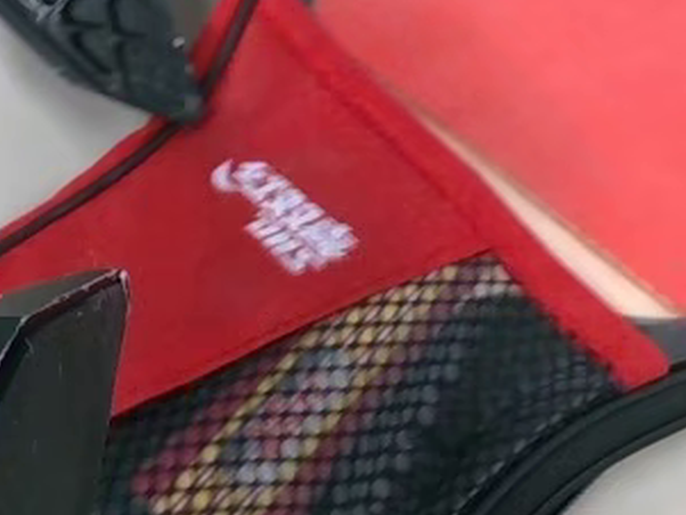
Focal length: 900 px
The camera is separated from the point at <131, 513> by 7.1 in.
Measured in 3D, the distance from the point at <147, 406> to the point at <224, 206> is 1.8 in.
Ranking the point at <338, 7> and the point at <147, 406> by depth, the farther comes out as the point at <338, 7>.
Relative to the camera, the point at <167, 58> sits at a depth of 7.5 in.
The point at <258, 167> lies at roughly 8.0 in from the camera.
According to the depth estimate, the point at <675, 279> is 8.0 in from the camera.
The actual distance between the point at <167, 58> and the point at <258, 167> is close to 1.3 in.
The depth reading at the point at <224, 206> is 7.9 in.
